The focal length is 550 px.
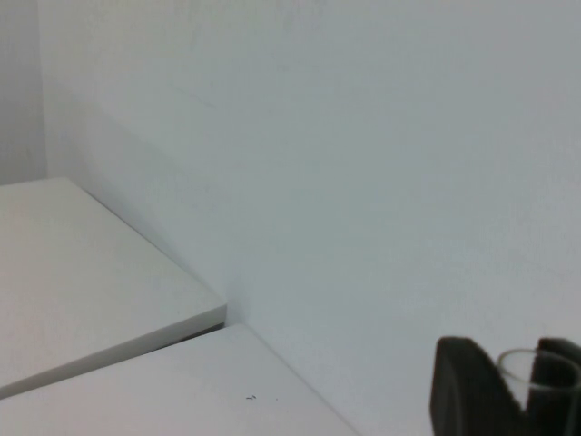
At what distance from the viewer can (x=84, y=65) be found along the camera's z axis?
0.938m

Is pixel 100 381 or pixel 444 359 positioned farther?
pixel 100 381

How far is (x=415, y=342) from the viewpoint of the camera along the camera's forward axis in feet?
1.658

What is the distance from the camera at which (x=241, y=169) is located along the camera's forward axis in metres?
0.656

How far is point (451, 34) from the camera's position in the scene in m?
0.394

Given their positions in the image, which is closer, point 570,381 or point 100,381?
point 570,381

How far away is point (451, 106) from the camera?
41.2 cm

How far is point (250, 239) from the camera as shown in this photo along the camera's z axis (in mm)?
677

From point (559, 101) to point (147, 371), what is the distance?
509 mm

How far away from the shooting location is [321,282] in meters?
0.589

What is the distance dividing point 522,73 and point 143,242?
672 mm

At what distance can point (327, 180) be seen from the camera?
546 mm

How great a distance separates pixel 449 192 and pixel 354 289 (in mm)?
159

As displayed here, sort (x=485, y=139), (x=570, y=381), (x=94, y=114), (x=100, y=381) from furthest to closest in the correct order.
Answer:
1. (x=94, y=114)
2. (x=100, y=381)
3. (x=485, y=139)
4. (x=570, y=381)

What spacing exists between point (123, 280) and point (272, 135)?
348 millimetres

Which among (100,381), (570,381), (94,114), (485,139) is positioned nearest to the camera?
(570,381)

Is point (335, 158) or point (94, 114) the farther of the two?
point (94, 114)

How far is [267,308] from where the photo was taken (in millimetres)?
684

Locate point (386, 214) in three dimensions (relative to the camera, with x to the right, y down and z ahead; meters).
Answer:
(0.093, -0.009, 0.496)

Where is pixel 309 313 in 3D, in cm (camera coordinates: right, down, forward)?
(2.9, 10.1, 61.9)

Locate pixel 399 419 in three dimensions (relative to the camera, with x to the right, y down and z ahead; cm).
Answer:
(11.5, 19.3, 54.5)

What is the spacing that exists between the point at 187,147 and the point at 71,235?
29.4 cm

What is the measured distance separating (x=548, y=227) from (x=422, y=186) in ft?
0.347
